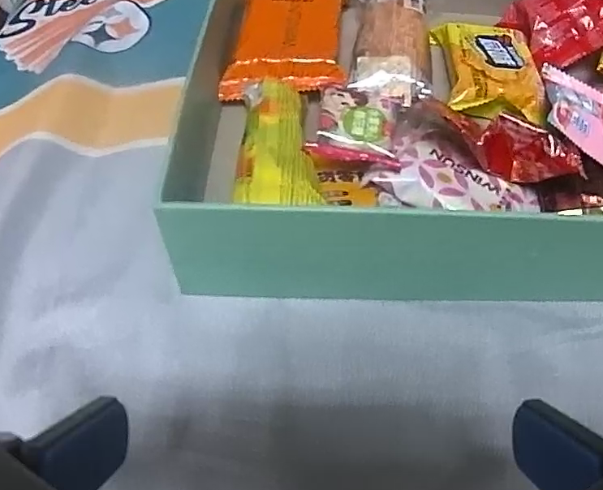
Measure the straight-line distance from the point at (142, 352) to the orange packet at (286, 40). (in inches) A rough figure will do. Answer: 8 inches.
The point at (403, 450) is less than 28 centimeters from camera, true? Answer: Yes.
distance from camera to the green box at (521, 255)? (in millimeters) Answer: 227 millimeters.
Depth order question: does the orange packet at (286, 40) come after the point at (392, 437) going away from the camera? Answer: Yes.
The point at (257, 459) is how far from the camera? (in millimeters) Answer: 215 millimeters.
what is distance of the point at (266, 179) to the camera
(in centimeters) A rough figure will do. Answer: 25 centimeters.
